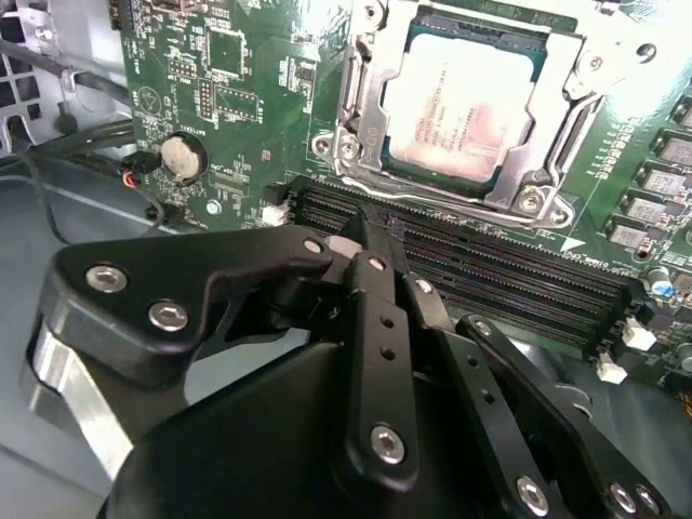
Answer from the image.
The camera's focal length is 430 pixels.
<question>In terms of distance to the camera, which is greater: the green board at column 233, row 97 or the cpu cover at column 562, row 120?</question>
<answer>The green board</answer>
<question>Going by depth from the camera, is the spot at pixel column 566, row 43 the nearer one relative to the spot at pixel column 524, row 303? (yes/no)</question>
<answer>Yes</answer>
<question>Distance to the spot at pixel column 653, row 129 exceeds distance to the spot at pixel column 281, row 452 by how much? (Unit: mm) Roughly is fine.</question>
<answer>70 mm</answer>
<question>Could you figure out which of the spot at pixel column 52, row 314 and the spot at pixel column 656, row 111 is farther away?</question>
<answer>The spot at pixel column 656, row 111</answer>
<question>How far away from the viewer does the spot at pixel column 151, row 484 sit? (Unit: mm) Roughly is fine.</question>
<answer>50 mm</answer>
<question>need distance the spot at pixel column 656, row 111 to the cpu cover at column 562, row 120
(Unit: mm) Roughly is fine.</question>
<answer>26 mm</answer>
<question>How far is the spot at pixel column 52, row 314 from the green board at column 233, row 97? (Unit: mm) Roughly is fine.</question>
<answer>133 mm</answer>
